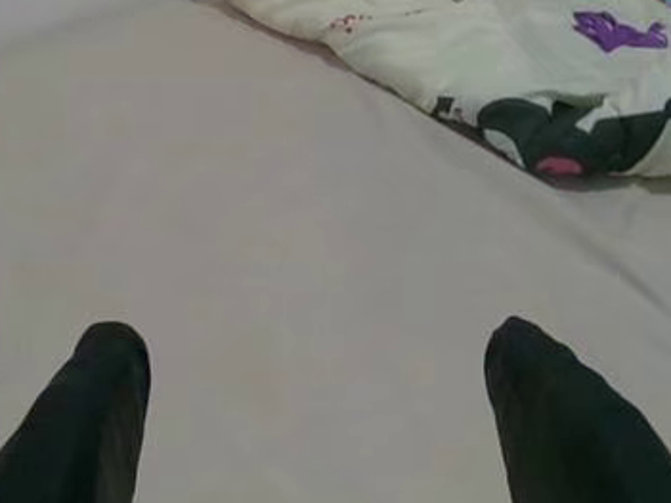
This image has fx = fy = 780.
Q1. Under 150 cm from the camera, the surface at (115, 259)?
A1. Yep

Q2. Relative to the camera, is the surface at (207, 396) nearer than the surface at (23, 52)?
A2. Yep

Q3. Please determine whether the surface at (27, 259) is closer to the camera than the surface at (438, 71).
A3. Yep

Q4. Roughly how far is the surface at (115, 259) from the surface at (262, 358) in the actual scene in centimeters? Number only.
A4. 15.4

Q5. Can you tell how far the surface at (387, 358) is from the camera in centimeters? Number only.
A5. 55.7

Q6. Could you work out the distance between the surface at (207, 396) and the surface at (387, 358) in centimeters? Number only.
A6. 12.9

